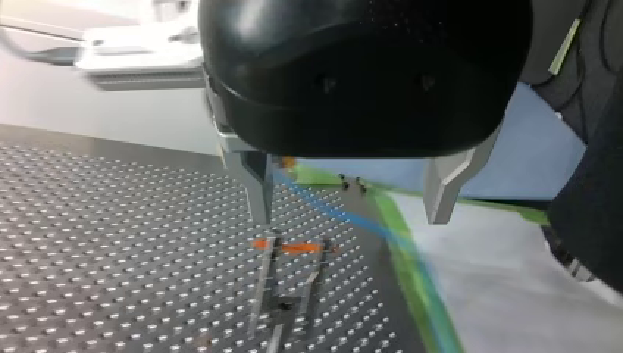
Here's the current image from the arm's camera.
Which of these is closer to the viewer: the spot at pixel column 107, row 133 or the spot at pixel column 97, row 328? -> The spot at pixel column 97, row 328, it seems.
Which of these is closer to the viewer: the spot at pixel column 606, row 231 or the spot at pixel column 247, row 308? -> The spot at pixel column 247, row 308, it seems.
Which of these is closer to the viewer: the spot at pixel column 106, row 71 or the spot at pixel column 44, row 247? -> The spot at pixel column 106, row 71, it seems.
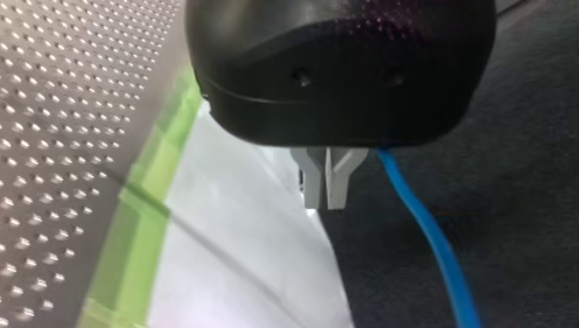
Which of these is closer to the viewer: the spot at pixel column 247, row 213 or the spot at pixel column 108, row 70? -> The spot at pixel column 108, row 70, it seems.
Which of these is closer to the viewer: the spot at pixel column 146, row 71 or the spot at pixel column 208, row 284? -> The spot at pixel column 208, row 284, it seems.
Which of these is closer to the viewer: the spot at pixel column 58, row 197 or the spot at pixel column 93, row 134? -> The spot at pixel column 58, row 197, it seems.
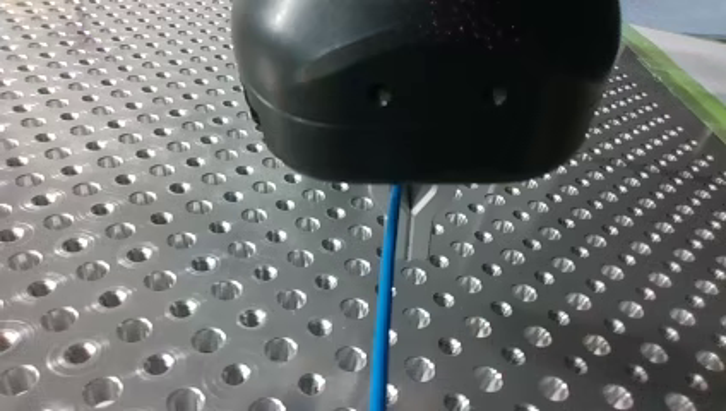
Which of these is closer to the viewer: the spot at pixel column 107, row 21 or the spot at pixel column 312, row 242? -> The spot at pixel column 312, row 242, it seems.
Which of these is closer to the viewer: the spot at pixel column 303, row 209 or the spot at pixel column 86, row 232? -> The spot at pixel column 86, row 232, it seems.
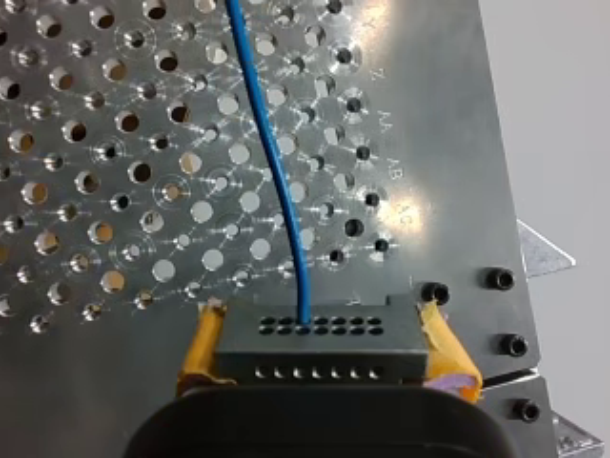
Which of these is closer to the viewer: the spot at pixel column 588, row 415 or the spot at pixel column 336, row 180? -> The spot at pixel column 336, row 180, it seems.
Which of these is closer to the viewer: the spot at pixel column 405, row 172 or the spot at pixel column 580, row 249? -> The spot at pixel column 405, row 172, it seems.
